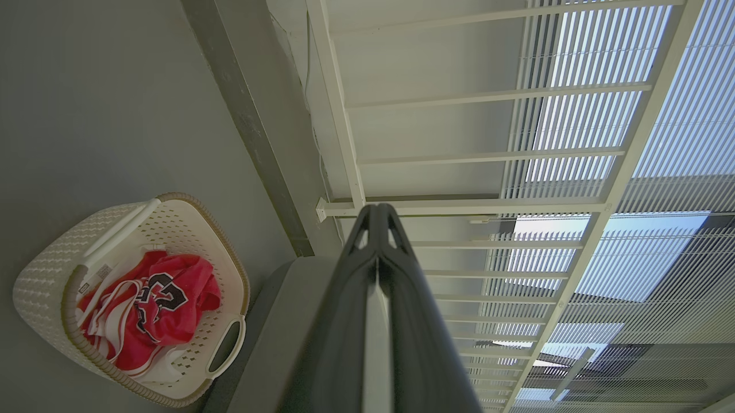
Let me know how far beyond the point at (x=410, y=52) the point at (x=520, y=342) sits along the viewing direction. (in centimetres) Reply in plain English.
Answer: About 44.6 cm further away.
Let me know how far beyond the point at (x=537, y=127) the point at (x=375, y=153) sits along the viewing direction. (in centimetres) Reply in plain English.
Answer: About 30.6 cm further away.
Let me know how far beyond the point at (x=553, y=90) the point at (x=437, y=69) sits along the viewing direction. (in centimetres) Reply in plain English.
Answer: About 15.7 cm further away.
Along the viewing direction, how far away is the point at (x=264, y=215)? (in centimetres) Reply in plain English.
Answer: Roughly 84.3 cm.
